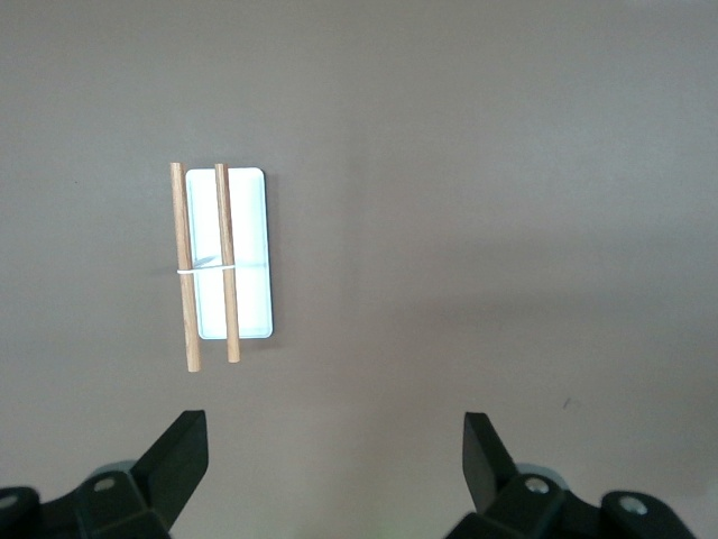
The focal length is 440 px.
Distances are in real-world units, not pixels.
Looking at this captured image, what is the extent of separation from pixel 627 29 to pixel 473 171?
0.925 ft

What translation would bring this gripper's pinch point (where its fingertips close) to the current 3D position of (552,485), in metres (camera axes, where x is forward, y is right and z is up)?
(-0.058, 0.057, 0.010)

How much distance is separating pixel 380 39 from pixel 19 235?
1.870ft

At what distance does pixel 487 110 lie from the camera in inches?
23.72

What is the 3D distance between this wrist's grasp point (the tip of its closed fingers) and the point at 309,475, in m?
0.575

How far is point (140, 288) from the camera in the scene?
0.623 meters

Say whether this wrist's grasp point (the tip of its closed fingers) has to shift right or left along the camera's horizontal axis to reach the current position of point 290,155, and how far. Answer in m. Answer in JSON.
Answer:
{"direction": "left", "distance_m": 0.090}

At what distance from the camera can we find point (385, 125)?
600mm

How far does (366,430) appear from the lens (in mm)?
668

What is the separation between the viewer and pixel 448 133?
0.605 meters

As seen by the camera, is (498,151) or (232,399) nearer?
(498,151)

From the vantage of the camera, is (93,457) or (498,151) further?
(93,457)

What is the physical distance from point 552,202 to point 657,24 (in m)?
0.276

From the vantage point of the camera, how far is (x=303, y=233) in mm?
619

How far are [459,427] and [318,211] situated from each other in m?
0.393

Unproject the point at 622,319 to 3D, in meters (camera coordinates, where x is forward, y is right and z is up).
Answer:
(0.656, 0.394, -0.068)

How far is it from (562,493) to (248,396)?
0.608 m

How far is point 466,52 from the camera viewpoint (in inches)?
23.22

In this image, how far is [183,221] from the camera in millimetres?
481

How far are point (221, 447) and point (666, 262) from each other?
2.394ft

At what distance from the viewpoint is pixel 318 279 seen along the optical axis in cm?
63.0

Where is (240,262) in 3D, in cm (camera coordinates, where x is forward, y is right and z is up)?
(61.4, -17.2, 1.7)

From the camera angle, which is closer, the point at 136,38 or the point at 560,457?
the point at 136,38

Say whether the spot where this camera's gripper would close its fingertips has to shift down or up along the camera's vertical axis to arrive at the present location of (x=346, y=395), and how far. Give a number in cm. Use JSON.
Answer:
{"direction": "down", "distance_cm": 12.1}

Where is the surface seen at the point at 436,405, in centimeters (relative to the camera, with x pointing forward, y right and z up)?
(66.6, 11.4, -20.2)
